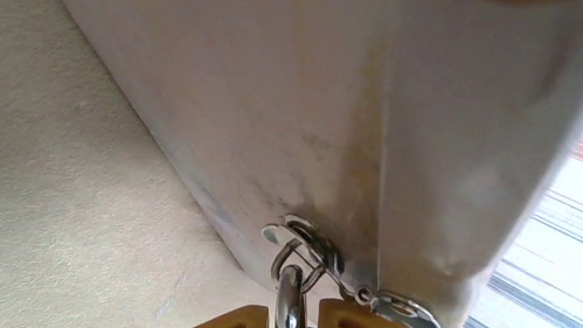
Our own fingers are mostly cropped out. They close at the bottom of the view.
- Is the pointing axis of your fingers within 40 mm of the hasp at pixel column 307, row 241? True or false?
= True
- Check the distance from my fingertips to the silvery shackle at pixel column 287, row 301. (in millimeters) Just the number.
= 15
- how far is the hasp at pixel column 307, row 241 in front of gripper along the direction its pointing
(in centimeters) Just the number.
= 0.6
